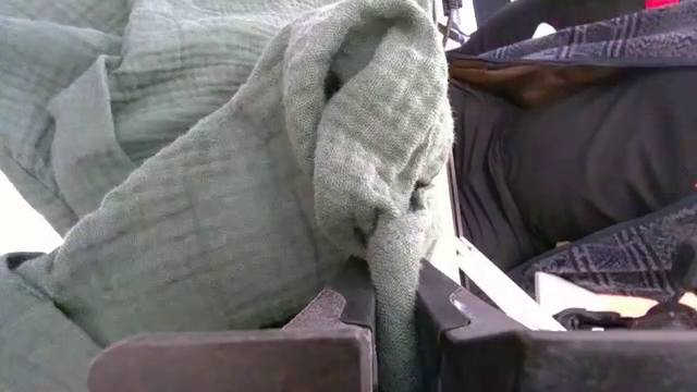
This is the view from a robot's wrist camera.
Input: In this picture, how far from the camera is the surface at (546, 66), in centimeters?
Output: Roughly 64.6 cm from the viewpoint.
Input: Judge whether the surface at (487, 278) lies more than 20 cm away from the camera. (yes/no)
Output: yes
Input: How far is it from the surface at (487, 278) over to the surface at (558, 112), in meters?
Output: Around 0.497 m.
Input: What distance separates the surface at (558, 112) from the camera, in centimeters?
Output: Estimated at 68.0 cm.
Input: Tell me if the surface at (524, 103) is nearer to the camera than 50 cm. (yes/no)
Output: no
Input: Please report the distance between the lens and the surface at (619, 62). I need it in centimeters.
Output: About 58.5 cm from the camera.
